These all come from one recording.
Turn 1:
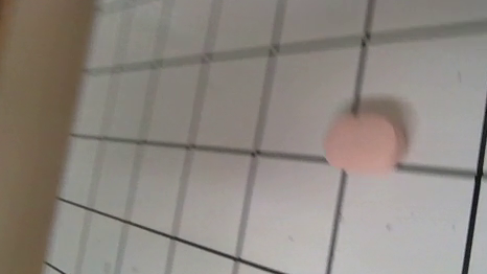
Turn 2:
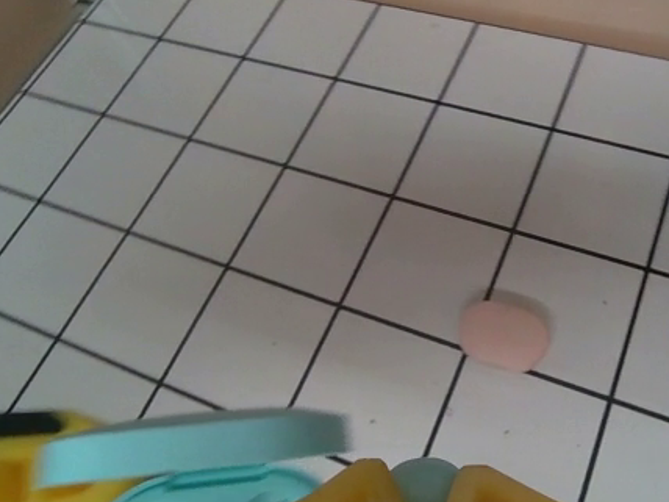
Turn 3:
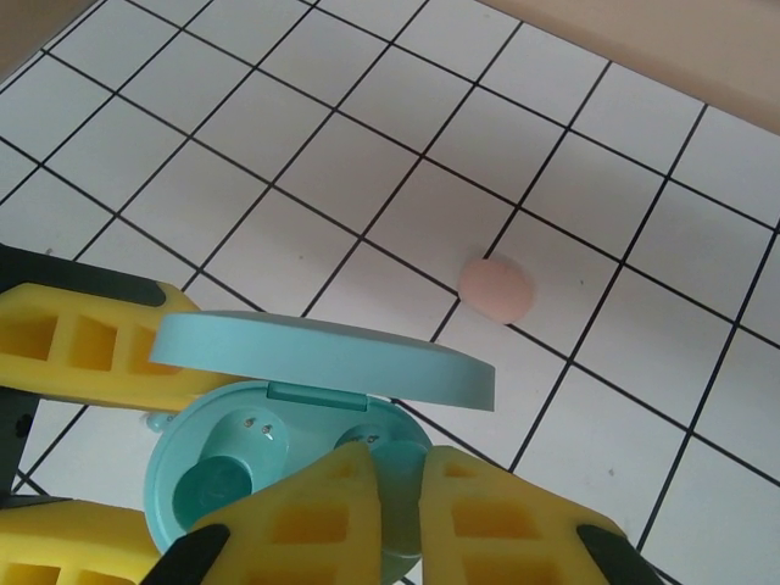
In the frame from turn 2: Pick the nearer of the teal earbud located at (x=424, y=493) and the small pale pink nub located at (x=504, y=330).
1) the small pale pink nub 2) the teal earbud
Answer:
2) the teal earbud
